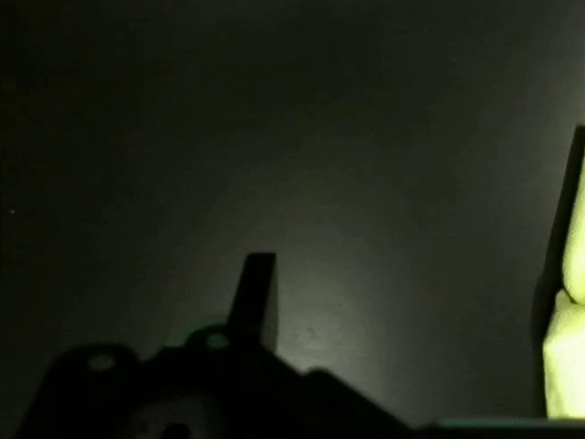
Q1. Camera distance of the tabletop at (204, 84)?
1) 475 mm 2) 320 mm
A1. 1

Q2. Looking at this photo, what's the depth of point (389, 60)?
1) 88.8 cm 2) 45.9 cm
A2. 2

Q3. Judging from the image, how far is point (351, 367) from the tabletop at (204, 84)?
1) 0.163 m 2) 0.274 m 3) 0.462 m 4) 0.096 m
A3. 2

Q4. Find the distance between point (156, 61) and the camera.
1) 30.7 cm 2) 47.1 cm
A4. 2

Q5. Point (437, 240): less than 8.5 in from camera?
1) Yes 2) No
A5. 2

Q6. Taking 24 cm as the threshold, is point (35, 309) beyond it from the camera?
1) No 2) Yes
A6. 2

